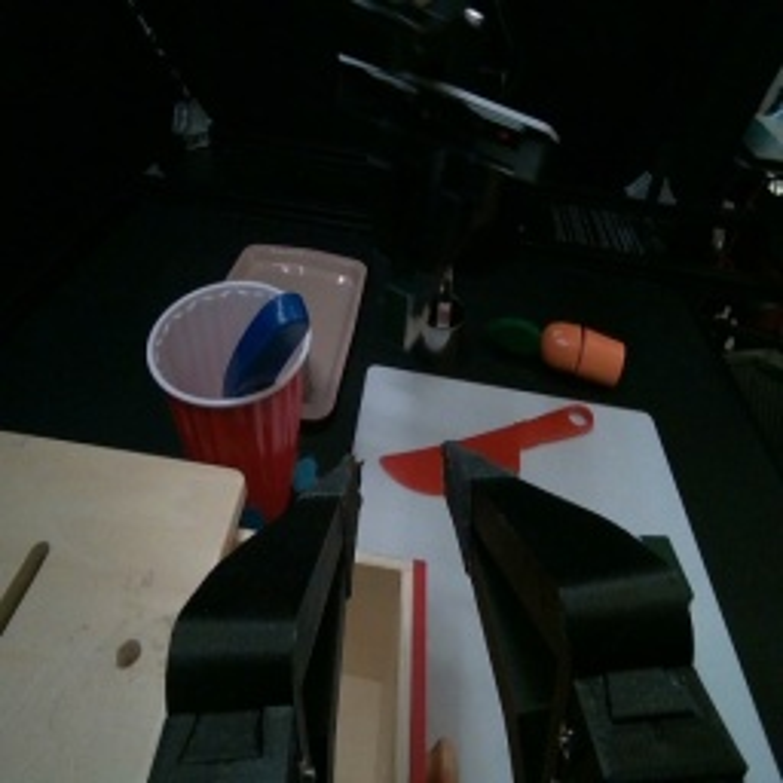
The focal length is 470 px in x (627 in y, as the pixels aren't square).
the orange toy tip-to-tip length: 0.069m
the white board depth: 0.354m
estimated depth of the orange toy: 0.404m
